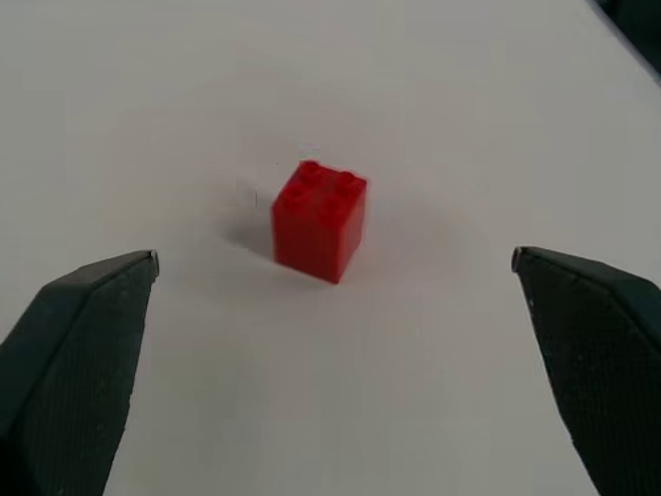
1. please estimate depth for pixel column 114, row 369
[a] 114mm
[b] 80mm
b
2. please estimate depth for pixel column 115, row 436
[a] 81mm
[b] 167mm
a
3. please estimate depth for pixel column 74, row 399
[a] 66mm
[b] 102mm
a
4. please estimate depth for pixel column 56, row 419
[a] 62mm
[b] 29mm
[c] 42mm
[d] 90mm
a
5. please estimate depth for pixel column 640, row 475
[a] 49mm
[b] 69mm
b
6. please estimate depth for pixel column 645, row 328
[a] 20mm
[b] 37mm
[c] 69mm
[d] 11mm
c
